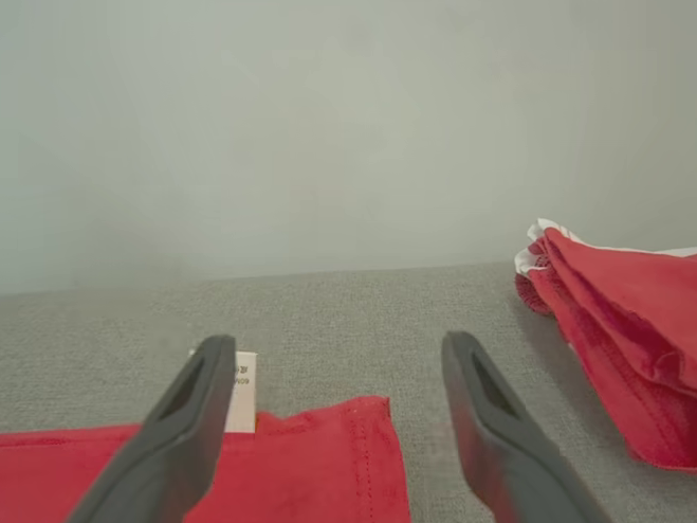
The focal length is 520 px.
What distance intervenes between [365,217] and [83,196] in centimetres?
25.9

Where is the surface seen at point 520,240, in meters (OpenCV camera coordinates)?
(0.166, -0.020, 0.503)

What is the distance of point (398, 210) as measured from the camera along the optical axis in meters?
0.493

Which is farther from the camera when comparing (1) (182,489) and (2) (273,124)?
(2) (273,124)

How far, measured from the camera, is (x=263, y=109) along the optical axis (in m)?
0.460

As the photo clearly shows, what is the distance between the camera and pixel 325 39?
43.8cm

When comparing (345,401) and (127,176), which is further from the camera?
(127,176)

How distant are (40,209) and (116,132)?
0.359ft

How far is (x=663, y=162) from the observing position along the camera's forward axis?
1.553ft

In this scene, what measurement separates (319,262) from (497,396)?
16.84 inches

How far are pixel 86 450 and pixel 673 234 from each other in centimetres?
52.2

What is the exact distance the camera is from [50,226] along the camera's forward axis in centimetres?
50.2

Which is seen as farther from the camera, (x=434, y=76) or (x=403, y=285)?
(x=434, y=76)

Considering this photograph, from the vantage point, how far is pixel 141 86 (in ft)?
1.486

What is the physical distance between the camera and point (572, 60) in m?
0.443

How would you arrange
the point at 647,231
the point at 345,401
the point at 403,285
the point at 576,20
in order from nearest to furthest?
the point at 345,401
the point at 403,285
the point at 576,20
the point at 647,231

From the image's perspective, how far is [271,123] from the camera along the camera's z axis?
464 millimetres

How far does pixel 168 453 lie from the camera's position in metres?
0.077

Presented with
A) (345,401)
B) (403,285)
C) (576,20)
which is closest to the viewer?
(345,401)

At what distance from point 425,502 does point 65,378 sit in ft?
0.607

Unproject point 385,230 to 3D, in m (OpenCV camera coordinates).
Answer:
(0.036, -0.029, 0.501)

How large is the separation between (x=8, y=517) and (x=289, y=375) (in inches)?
4.80

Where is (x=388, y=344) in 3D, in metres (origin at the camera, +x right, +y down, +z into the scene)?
(0.021, 0.042, 0.265)
